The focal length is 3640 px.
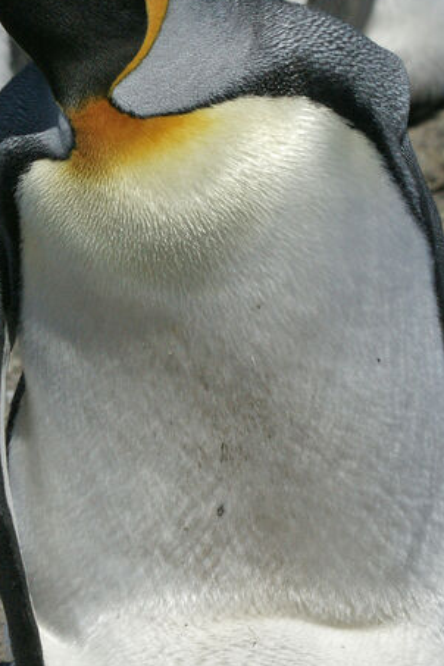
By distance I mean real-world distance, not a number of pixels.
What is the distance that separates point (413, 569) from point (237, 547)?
0.86 feet

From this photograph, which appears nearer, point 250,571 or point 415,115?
point 250,571

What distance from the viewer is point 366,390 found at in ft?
16.8

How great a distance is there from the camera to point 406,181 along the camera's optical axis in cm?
514

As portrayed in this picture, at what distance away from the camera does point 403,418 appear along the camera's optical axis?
5.20 meters

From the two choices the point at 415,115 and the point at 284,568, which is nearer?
the point at 284,568

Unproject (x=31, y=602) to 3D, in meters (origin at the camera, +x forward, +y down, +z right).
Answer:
(5.40, 0.40, -0.28)

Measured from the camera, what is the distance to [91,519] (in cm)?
529

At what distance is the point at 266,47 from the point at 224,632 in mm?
835

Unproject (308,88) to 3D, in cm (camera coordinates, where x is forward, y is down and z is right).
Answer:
(501, -34, 12)

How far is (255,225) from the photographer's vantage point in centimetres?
495

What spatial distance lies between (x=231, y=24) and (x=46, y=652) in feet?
3.15

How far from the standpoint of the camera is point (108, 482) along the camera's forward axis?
5244 millimetres

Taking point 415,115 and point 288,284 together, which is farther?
point 415,115

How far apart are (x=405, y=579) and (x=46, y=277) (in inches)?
26.6

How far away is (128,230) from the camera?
493 centimetres

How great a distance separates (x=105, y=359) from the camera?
5.14 meters

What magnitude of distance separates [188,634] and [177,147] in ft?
2.41

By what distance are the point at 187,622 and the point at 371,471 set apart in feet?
1.12

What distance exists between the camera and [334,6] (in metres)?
10.7

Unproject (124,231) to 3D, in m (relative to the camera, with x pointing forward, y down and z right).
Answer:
(4.94, -0.14, -0.13)
